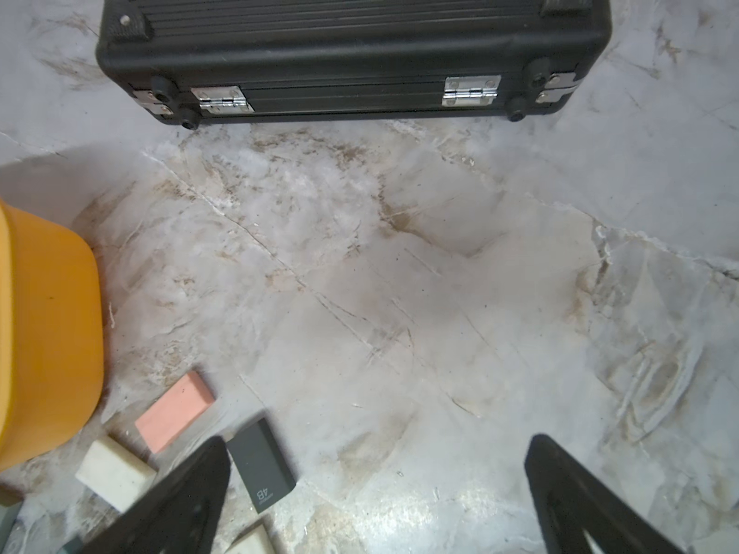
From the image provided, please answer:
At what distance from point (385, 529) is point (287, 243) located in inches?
7.17

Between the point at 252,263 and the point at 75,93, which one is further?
the point at 75,93

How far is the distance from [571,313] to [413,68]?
170mm

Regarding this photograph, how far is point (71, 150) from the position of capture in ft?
0.835

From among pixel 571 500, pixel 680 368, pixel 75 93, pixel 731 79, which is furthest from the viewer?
pixel 75 93

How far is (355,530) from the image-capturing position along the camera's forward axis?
0.191m

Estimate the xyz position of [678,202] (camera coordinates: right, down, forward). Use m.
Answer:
(0.203, -0.046, 0.197)

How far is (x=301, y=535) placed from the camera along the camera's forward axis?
194 millimetres

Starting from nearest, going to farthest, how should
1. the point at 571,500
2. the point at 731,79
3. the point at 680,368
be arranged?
the point at 571,500, the point at 680,368, the point at 731,79

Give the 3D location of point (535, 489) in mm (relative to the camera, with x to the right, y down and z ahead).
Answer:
(49, 59, 91)

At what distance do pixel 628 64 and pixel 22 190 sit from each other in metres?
0.465

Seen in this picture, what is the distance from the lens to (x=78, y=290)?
0.694ft

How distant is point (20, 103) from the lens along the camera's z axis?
0.267 metres

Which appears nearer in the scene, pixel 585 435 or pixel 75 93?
pixel 585 435

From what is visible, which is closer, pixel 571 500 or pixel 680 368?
pixel 571 500

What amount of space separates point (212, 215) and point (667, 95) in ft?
1.084

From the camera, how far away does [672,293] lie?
190 mm

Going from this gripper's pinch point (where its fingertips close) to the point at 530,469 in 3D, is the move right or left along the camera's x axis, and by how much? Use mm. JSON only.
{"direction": "right", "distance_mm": 46}

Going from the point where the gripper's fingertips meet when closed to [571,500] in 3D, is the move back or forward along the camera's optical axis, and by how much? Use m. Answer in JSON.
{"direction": "back", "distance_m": 0.022}

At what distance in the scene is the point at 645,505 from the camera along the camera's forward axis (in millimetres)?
176

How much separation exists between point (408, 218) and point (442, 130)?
0.066 m

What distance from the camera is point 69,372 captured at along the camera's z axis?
0.640 feet

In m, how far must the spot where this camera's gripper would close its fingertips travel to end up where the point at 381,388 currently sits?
0.108

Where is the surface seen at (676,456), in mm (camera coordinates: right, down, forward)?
(180, 98, 177)

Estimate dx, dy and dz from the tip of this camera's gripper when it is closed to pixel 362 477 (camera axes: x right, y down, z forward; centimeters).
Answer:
(-0.8, 6.6, 10.0)

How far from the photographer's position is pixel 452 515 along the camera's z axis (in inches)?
7.34

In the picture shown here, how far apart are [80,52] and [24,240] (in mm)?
180
